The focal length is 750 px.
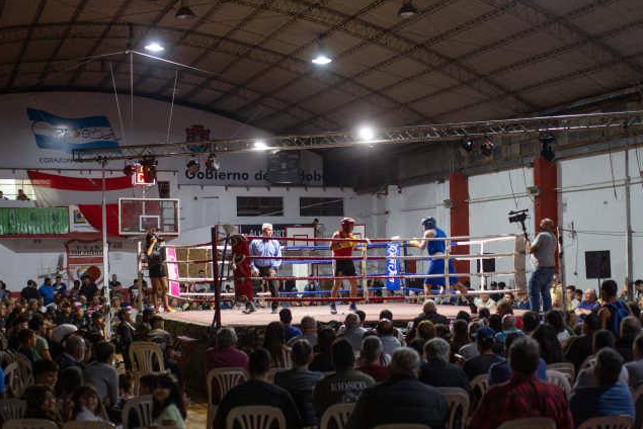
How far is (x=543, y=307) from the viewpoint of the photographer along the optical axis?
994cm

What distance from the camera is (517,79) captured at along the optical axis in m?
18.6

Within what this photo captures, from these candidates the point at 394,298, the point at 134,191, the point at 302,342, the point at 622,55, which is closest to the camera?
the point at 302,342

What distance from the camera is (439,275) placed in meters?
10.8

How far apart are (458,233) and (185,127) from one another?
1014cm

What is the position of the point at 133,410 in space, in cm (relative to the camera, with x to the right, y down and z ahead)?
(-137, 142, 543)

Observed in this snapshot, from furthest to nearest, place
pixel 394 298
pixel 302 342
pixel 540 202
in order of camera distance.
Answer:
pixel 540 202, pixel 394 298, pixel 302 342

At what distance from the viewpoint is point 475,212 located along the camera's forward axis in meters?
23.1

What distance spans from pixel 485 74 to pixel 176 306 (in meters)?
9.65

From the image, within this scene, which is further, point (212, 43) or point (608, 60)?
point (212, 43)

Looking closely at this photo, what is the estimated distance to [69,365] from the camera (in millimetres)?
6073

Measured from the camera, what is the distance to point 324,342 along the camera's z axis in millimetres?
6375

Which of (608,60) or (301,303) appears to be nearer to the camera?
(301,303)

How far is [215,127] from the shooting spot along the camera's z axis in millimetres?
27112

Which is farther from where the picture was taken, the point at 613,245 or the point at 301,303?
the point at 613,245

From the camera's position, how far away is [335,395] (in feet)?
15.4

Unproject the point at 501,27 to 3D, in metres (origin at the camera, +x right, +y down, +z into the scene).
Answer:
(3.87, -4.00, 16.35)

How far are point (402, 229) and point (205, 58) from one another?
9.03m

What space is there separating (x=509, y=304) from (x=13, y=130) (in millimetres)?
20990

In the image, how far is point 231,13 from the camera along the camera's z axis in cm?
1848

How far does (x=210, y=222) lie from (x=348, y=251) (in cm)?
1608

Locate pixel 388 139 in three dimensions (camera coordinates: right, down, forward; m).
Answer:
(1.59, -1.78, 18.03)

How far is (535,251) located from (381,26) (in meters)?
9.48
